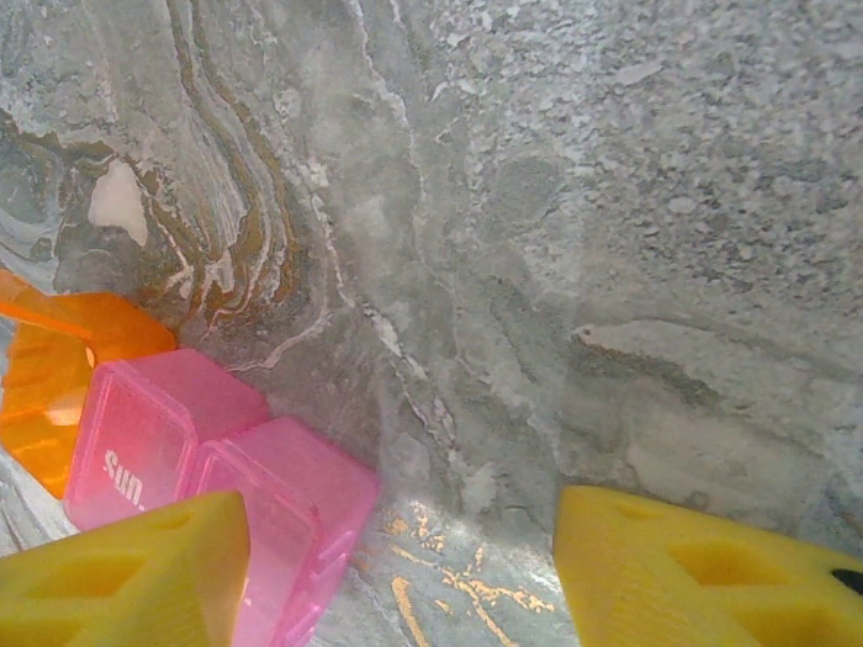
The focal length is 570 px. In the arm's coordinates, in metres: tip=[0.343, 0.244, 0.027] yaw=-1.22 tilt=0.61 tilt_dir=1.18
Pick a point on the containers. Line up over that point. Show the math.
Containers: at (180, 445)
Spot straight below the gripper: (435, 488)
Offset right in the image ≈ -0.038 m
Offset up in the image ≈ 0.010 m
Image right, in the arm's axes = (cos(yaw), sin(yaw)) = (cos(-1.22), sin(-1.22)) = (0.344, -0.939)
Image up, in the arm's axes = (-sin(yaw), cos(yaw)) = (0.939, 0.344)
Move = offset right * image right + offset up * image up = -0.038 * (0.344, -0.939) + 0.010 * (0.939, 0.344) = (-0.004, 0.039) m
Goal = tip + move = (0.343, 0.244) + (-0.004, 0.039) = (0.339, 0.283) m
Distance to move = sqrt((-0.004)^2 + 0.039^2) = 0.039 m
Lined up to begin with (within 0.02 m)? 0.039 >= 0.02, so no
